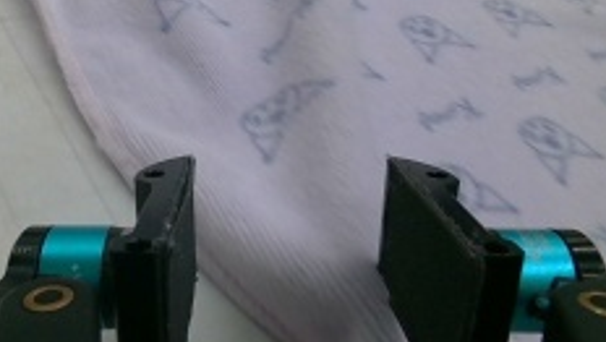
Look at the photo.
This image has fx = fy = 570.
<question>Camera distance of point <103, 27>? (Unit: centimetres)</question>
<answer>Approximately 16.7 centimetres.</answer>
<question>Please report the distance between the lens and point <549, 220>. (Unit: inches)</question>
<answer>6.8 inches from the camera.</answer>
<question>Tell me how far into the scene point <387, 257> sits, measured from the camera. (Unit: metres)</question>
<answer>Roughly 0.107 metres.</answer>
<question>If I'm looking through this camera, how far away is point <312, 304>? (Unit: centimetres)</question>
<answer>Around 10.5 centimetres.</answer>
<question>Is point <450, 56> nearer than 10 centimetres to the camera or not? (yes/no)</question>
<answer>No.</answer>
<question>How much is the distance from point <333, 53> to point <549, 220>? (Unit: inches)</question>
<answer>Looks like 3.2 inches.</answer>
